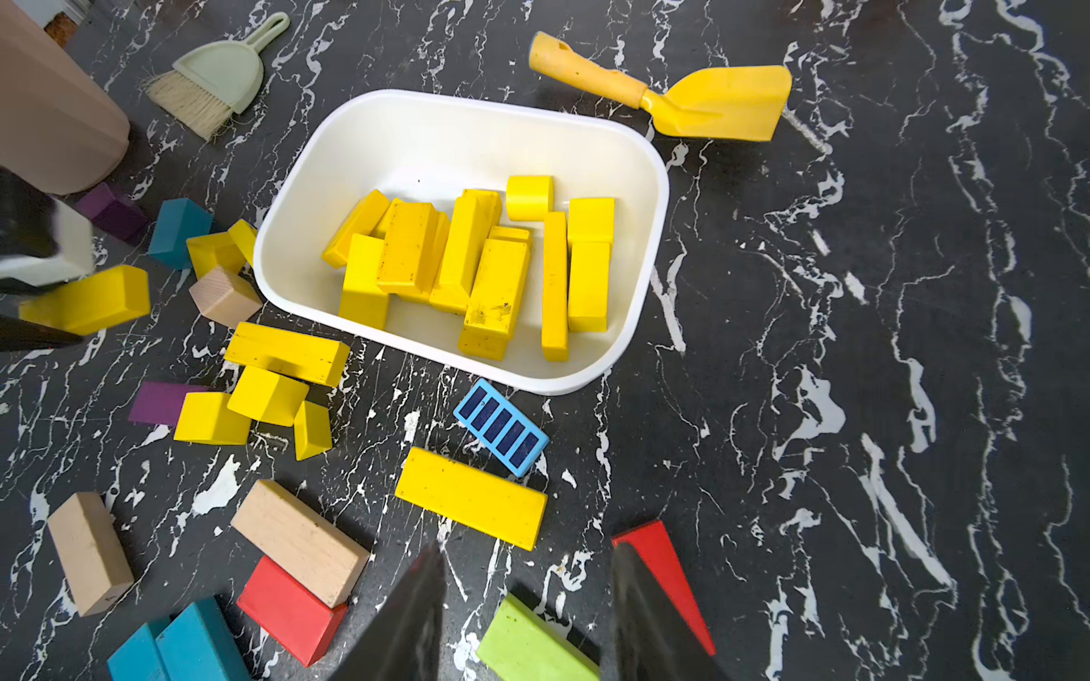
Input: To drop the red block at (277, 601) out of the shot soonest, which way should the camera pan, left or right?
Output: Right.
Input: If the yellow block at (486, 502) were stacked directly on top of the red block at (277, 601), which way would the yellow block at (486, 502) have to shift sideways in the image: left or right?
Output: Left.
